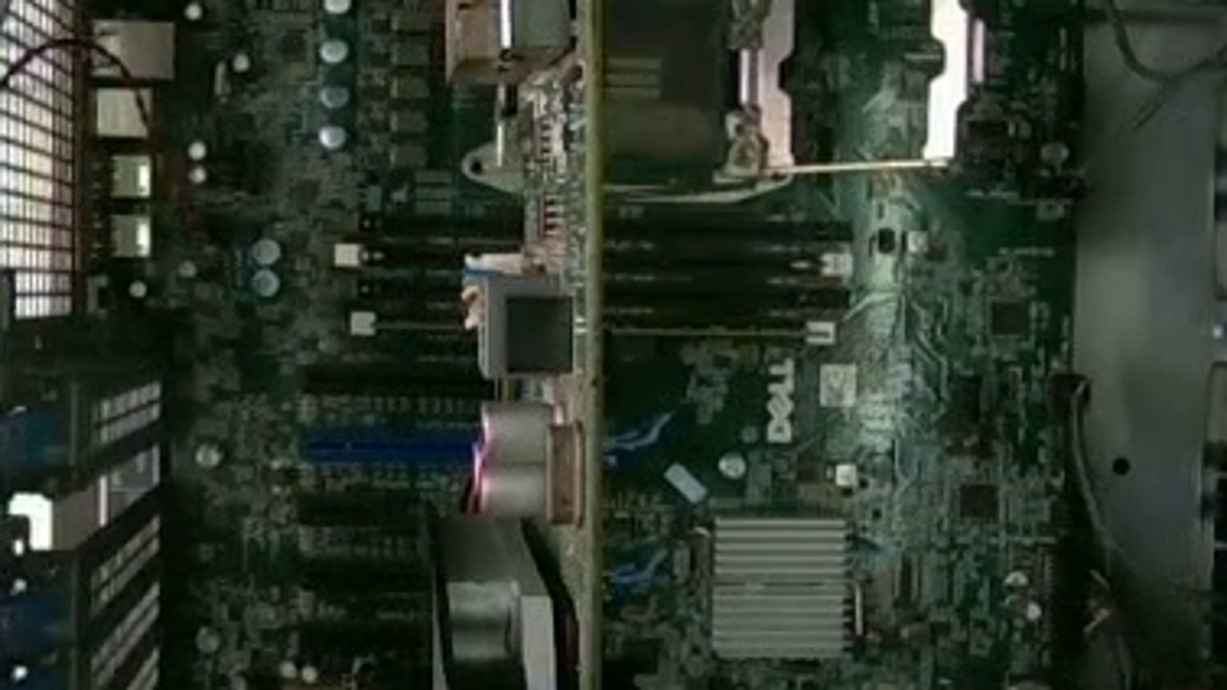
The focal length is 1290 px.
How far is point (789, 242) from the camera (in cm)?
40.3
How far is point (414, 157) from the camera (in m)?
0.40
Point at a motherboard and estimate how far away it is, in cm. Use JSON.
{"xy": [792, 177], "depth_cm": 40.2}
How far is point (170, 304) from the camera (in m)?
0.40
